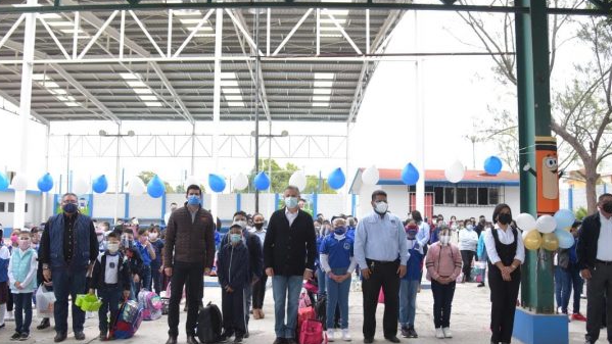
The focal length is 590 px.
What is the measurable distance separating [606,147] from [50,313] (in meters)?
20.8

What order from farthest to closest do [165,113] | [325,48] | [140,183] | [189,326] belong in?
[165,113] → [325,48] → [140,183] → [189,326]

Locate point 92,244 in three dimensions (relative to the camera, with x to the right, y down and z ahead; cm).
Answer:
(-274, 93, 746)

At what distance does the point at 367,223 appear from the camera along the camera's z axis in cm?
740

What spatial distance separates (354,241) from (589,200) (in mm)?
15630

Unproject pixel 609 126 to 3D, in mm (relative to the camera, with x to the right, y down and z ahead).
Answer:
(11870, -1805, 23232)

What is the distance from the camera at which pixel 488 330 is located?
28.0 ft

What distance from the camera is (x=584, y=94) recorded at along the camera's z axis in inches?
855

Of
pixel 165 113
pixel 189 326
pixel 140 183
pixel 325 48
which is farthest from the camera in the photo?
pixel 165 113

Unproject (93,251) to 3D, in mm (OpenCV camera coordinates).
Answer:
(-2737, 1026, 7478)

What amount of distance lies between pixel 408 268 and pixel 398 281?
37.4 inches

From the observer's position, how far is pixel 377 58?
1955cm

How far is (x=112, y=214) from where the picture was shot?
41.1m

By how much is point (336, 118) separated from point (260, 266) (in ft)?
89.7

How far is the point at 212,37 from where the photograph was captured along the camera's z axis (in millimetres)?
22751

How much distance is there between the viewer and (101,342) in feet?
24.1

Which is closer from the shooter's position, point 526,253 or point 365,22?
point 526,253

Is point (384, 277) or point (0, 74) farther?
point (0, 74)

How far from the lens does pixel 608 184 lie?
96.4ft

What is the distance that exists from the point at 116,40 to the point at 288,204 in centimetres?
1745

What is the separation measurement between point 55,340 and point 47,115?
31214 mm

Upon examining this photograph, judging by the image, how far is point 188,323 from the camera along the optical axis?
7.16m
